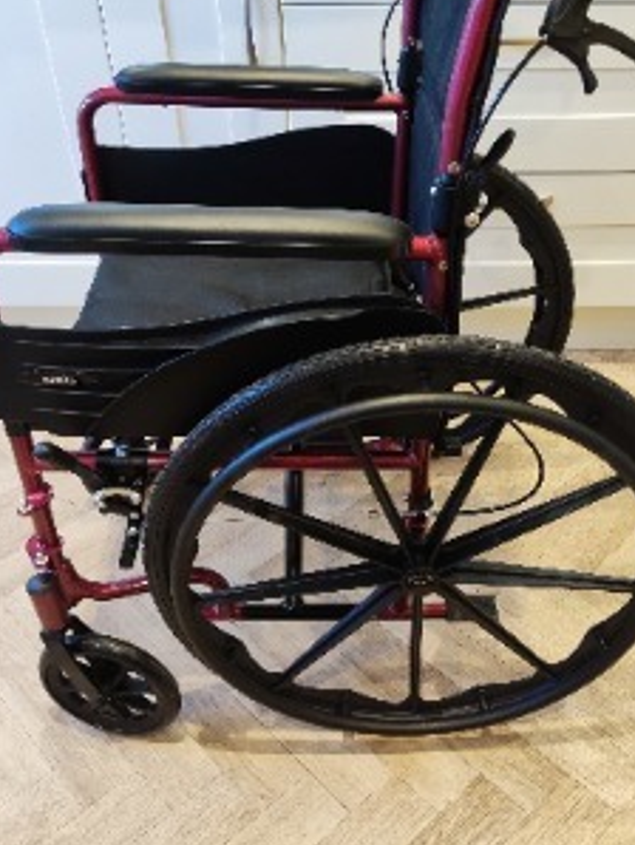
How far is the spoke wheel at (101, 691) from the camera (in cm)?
104.6
